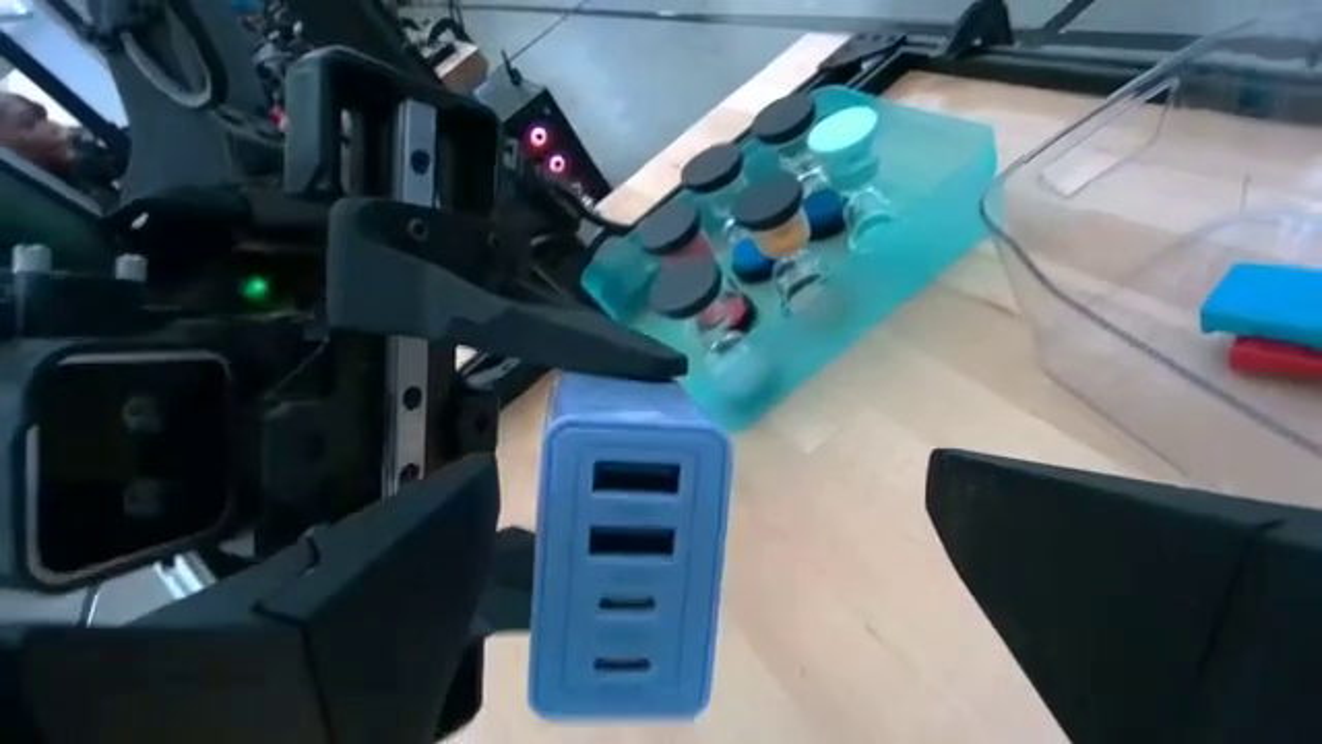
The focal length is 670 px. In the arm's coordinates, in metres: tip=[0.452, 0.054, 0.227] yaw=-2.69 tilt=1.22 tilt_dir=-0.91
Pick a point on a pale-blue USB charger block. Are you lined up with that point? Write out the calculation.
Pale-blue USB charger block: pixel (631, 542)
Going straight down, the gripper lands at: (722, 481)
Offset right in the picture ≈ -0.011 m
Offset up in the picture ≈ -0.014 m
Picture right, in the arm's axes = (cos(yaw), sin(yaw)) = (cos(-2.69), sin(-2.69)) = (-0.900, -0.436)
Picture up, in the arm's axes = (-sin(yaw), cos(yaw)) = (0.436, -0.900)
Move = offset right × picture right + offset up × picture up = -0.011 × (-0.900, -0.436) + (-0.014) × (0.436, -0.900) = (0.004, 0.017) m
Goal = tip + move = (0.452, 0.054) + (0.004, 0.017) = (0.456, 0.071) m
Length of the move = √(0.004² + 0.017²) = 0.017 m
Lined up (within 0.02 m)? 0.017 < 0.02, so yes
